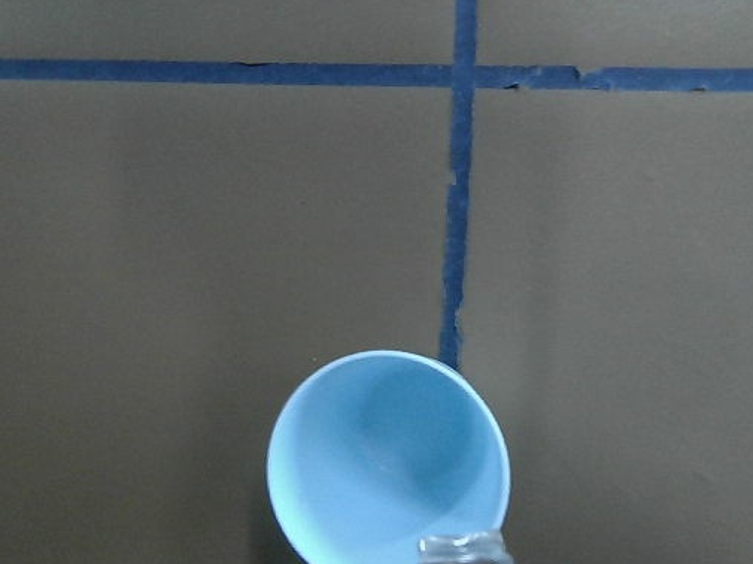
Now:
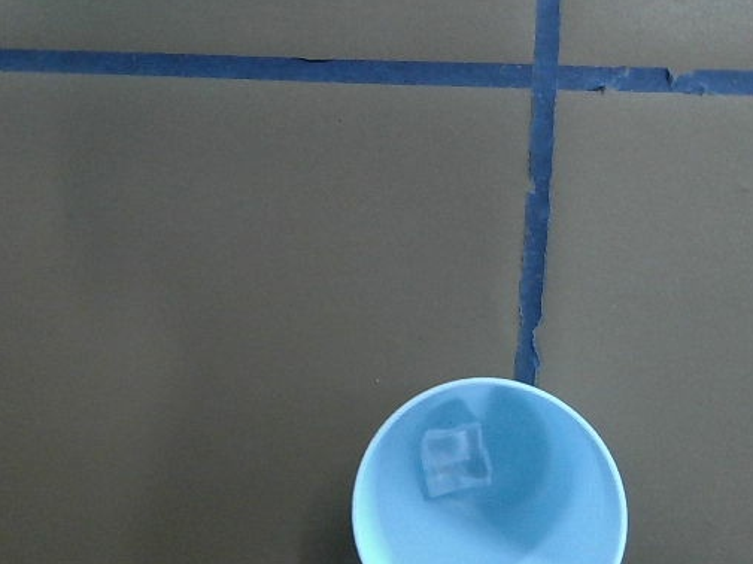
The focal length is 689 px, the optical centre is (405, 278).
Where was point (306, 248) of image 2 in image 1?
[247, 238]
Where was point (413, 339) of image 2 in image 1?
[346, 321]
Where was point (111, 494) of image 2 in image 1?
[74, 467]
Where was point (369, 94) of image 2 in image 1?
[303, 95]
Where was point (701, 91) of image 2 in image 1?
[608, 87]
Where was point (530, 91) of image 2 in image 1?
[450, 90]
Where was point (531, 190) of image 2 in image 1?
[452, 181]
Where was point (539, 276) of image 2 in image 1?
[460, 262]
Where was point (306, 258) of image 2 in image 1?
[247, 248]
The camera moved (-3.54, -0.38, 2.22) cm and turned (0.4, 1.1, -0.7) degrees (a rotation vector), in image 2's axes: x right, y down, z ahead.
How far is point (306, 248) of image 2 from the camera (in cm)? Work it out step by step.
Same point in image 1: (247, 238)
Lens distortion: small
Without the rotation = (247, 238) rotated by (-0.4, -1.1, 0.7) degrees = (234, 241)
Disparity in x = 234 - 306 = -72 px
Pixels from centre = 234 - 405 = -171 px
Depth = (focal length · move right - pixels from centre · move ahead) / disparity = (689 · (-3.54) - (-171) · 2.22) / (-72) = (-2439.06 - (-379.62)) / (-72) = -2059.44 / (-72) = 28.6 cm
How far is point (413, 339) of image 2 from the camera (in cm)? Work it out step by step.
Same point in image 1: (346, 321)
Lens distortion: small
Without the rotation = (346, 321) rotated by (-0.4, -1.1, 0.7) degrees = (332, 325)
Disparity in x = 332 - 413 = -81 px
Pixels from centre = 332 - 405 = -73 px
Depth = (focal length · move right - pixels from centre · move ahead) / disparity = (689 · (-3.54) - (-73) · 2.22) / (-81) = (-2439.06 - (-162.06)) / (-81) = -2277 / (-81) = 28.1 cm
